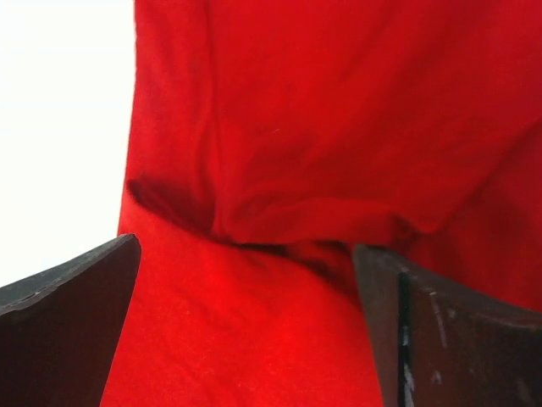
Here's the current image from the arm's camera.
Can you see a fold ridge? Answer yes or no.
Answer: Yes
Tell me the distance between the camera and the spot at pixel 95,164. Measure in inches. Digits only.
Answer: 9.4
